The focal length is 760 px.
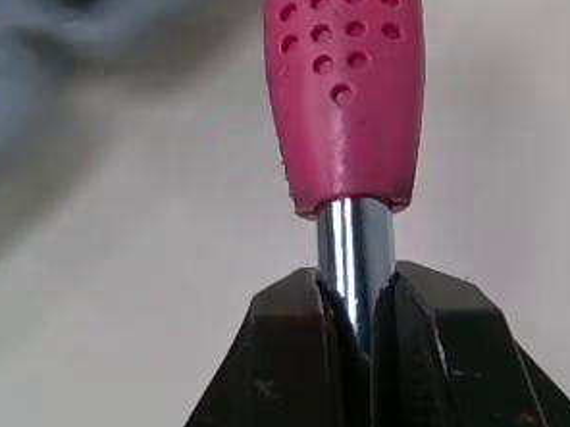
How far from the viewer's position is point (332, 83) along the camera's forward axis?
96mm

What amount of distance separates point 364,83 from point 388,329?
3.1cm

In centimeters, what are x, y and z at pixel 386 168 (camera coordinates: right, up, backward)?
(1.3, 0.6, -9.4)

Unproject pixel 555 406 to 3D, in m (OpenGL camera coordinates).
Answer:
(0.024, -0.017, -0.065)

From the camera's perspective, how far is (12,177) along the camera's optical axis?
0.18 metres

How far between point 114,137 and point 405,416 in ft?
0.44

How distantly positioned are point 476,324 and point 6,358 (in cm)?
13.8

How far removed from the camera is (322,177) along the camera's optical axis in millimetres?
94

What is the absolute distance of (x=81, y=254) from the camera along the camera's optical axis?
18.7 centimetres

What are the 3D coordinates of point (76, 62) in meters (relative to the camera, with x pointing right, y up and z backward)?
(-0.053, 0.038, -0.191)

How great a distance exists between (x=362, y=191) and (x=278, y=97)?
0.02 metres

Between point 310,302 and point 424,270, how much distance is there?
18 millimetres

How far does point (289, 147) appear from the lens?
98 mm

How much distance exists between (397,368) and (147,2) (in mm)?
137

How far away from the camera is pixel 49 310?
183 mm

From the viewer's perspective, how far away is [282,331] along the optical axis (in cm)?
7.6

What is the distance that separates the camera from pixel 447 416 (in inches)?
2.50

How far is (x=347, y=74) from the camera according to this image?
96 millimetres
